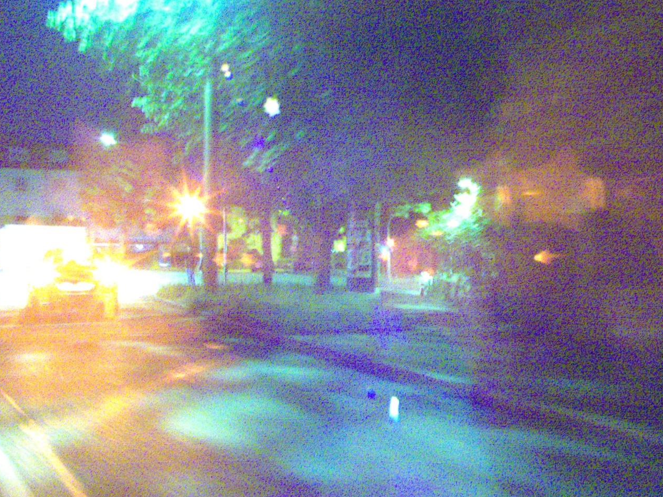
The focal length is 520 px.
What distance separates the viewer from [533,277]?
12.6m

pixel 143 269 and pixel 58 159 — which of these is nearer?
pixel 143 269

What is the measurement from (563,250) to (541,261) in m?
1.30

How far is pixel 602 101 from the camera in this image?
7212 mm

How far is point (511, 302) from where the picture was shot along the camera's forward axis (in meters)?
13.7

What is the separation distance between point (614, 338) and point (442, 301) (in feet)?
47.4

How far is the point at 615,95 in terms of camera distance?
6626mm

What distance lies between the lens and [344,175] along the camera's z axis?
13076 mm

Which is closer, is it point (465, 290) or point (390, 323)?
point (390, 323)

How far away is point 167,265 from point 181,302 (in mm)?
40951

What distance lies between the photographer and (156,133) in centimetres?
1805

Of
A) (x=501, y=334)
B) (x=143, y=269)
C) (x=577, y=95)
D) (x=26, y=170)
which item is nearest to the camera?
(x=577, y=95)

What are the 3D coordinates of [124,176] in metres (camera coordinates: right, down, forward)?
(-13.78, -4.62, 33.61)

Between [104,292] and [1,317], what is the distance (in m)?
3.90

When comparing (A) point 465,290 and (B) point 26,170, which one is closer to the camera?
(A) point 465,290

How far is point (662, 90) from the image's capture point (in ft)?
20.8

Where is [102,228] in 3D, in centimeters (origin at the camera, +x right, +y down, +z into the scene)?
(-1735, -144, 3819)

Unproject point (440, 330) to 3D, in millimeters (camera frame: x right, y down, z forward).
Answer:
(2716, 1998, 13409)

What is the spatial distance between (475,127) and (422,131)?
3.37 feet

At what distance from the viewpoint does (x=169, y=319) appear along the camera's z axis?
1185cm

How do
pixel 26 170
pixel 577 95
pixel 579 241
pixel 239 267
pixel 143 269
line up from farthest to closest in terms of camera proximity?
pixel 239 267, pixel 26 170, pixel 143 269, pixel 579 241, pixel 577 95

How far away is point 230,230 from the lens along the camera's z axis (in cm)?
7001

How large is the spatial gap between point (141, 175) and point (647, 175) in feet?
105
